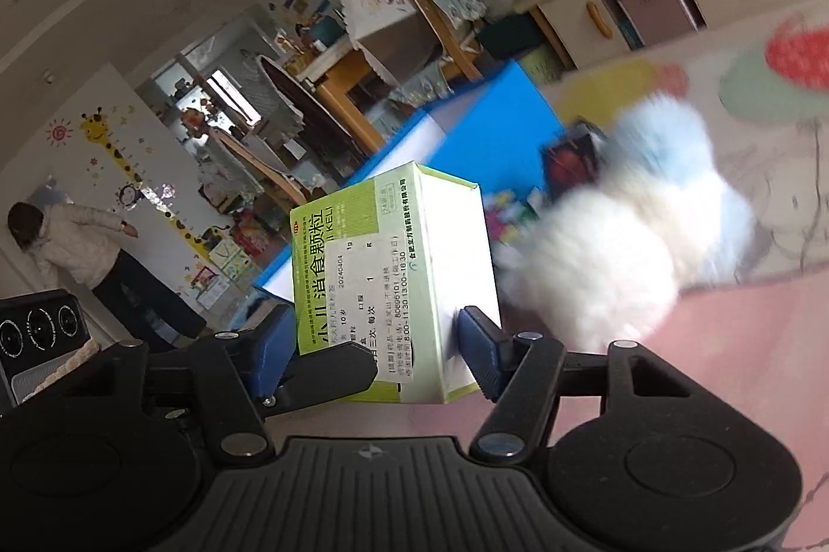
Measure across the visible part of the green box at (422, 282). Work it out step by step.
True size ~ 7.1 cm
Endpoints: (294, 295), (493, 276)
Size in the image = sqrt((493 - 294)**2 + (295 - 276)**2) = 200 px
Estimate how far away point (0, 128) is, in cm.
253.8
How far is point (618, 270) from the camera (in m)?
0.165
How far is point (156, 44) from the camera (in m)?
3.843
